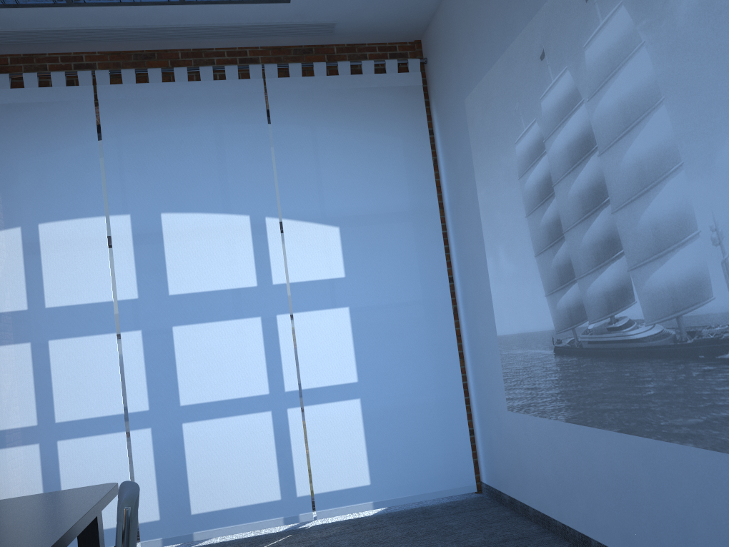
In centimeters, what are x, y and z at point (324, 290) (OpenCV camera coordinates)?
(-33, 14, 521)

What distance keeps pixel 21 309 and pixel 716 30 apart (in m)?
4.72

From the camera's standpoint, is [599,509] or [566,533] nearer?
[599,509]

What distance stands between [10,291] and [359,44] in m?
3.51

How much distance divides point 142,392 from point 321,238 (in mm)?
1863

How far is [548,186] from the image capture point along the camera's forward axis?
3721mm

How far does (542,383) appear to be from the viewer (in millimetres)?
4017

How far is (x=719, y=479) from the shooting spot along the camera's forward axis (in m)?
2.55

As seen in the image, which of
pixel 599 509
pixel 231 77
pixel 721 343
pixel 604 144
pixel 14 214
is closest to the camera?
pixel 721 343

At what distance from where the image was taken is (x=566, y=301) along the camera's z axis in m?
3.63

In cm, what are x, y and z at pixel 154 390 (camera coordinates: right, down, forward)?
(-162, 90, 487)

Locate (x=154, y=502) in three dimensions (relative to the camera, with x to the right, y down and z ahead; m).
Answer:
(-1.60, 1.74, 4.76)

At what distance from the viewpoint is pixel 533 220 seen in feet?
12.9

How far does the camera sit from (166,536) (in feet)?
15.5

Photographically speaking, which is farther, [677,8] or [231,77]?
[231,77]

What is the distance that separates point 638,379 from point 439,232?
2.67 m

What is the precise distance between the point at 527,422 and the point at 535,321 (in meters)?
0.77

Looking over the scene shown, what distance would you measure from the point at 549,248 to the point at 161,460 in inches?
128

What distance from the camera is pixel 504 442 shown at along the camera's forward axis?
15.5 ft

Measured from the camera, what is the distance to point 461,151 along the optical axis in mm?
5041

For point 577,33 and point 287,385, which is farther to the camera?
point 287,385

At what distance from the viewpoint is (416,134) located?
5.55m

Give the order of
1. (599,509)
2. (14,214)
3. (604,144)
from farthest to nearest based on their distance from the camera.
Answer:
1. (14,214)
2. (599,509)
3. (604,144)
